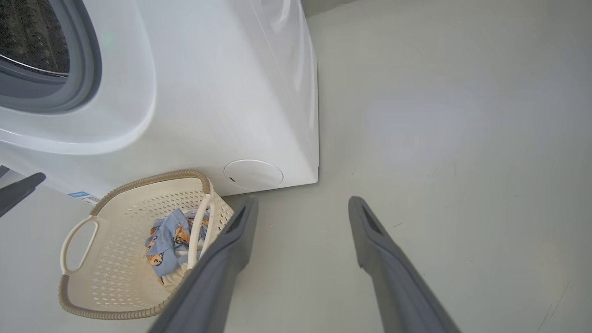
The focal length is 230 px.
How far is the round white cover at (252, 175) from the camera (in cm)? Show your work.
True size ≈ 10.9 cm
Edge pixels: (224, 175), (283, 175)
Apparent size = 283 − 224 = 59 px
Distance from the camera = focal length × true size / apparent size = 230 × 10.9 / 59 = 42.5 cm
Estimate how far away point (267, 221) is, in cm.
45.4
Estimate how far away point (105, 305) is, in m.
0.38
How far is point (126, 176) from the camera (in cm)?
43.1
